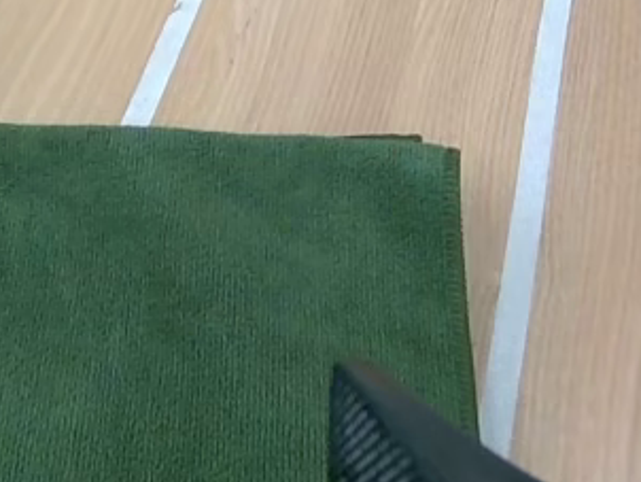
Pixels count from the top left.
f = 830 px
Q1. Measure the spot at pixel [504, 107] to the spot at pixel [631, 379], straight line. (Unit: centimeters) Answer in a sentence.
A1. The straight-line distance between the spot at pixel [504, 107] and the spot at pixel [631, 379] is 12.0 cm.

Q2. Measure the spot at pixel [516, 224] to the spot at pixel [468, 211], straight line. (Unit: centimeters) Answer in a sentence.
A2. The straight-line distance between the spot at pixel [516, 224] and the spot at pixel [468, 211] is 1.9 cm.

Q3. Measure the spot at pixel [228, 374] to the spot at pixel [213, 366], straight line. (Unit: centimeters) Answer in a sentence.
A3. The straight-line distance between the spot at pixel [228, 374] and the spot at pixel [213, 366] is 0.6 cm.

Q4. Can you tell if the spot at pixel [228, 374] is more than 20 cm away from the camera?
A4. Yes

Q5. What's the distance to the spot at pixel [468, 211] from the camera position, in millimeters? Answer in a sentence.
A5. The camera sees the spot at pixel [468, 211] at a depth of 341 mm.

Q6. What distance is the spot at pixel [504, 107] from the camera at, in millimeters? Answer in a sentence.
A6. In this image, the depth of the spot at pixel [504, 107] is roughly 363 mm.

